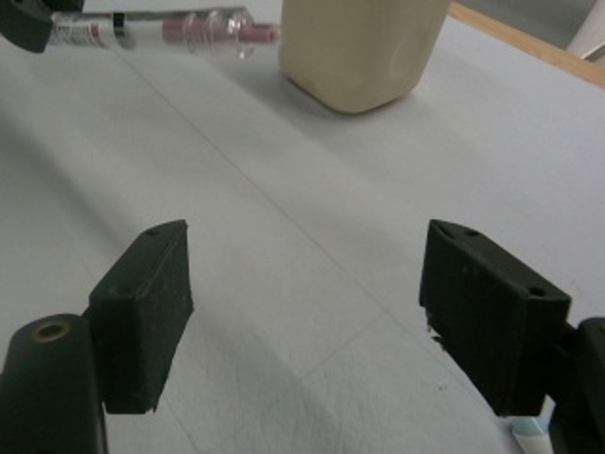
- Tell me which of the cup located at 362,48 and the pen located at 172,27 is more distant from the lens.
= cup
- Give me the range from the camera to the spot at 477,137. (Unit: inches)
= 10.8
- At what distance from the camera does the spot at 475,34 appear? (Unit: inches)
= 15.0
- Compared with the spot at 390,210, is the spot at 152,36 closer to the camera? Write 1 for yes and 0 for no.
= 1
- Which is the far one, the spot at 581,288 or the spot at 212,405?
= spot at 581,288
- How far off is the cup located at 362,48 from the pen located at 172,27? (Unit: inches)
= 5.3
